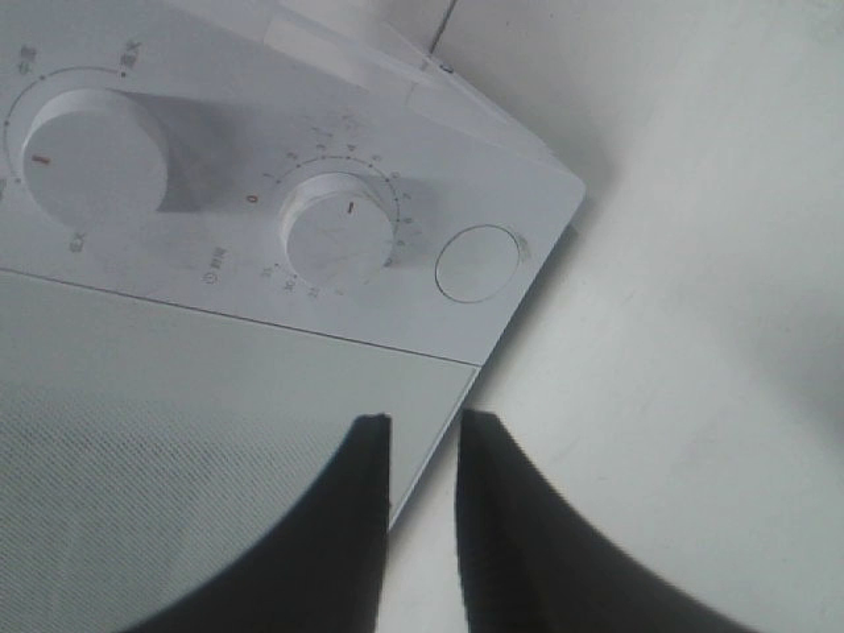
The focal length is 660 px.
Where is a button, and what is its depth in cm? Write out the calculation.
Position in the image: (478, 261)
Opposite edges: (445, 294), (509, 231)
Apparent size = √((509 - 445)² + (294 - 231)²) = 90 px
True size ≈ 3.5 cm
Distance = focal length · true size / apparent size = 660 · 3.5 / 90 = 25.7 cm
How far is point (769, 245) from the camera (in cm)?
20.5
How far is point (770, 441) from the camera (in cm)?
19.0
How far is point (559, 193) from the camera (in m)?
0.254
